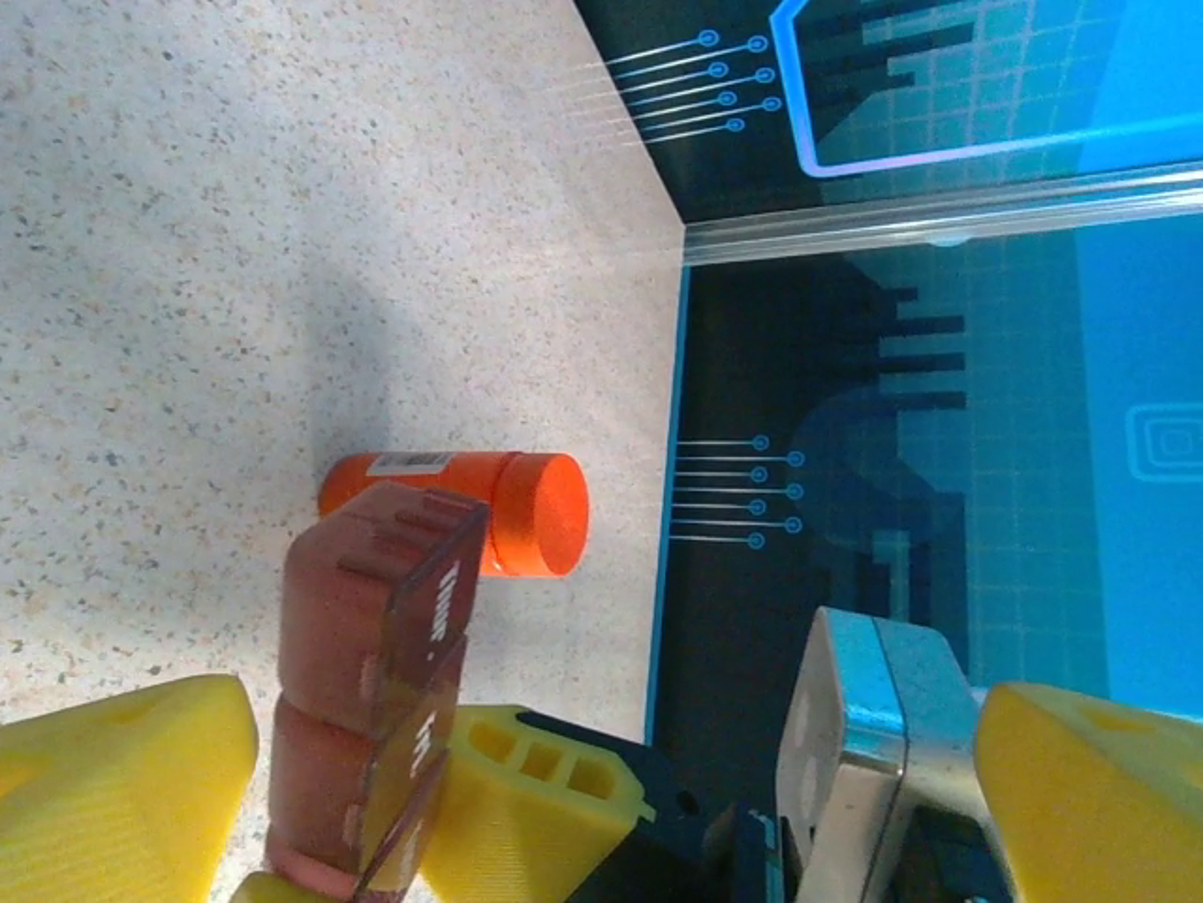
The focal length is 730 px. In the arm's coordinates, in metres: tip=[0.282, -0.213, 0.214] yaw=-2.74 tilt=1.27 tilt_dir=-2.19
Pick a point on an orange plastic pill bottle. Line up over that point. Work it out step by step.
Orange plastic pill bottle: pixel (536, 493)
Where the gripper would land: (368, 689)
Offset right in the picture ≈ 0.166 m
Offset up in the picture ≈ 0.027 m
Picture right, in the arm's axes = (cos(yaw), sin(yaw)) = (cos(-2.74), sin(-2.74)) = (-0.920, -0.391)
Picture up, in the arm's axes = (-sin(yaw), cos(yaw)) = (0.391, -0.920)
Move = offset right × picture right + offset up × picture up = 0.166 × (-0.920, -0.391) + 0.027 × (0.391, -0.920) = (-0.142, -0.090) m
Target = tip + move = (0.282, -0.213) + (-0.142, -0.090) = (0.140, -0.303) m
Distance to move = √((-0.142)² + (-0.090)²) = 0.168 m
Already lined up (within 0.02 m)? 0.168 ≥ 0.02, so no
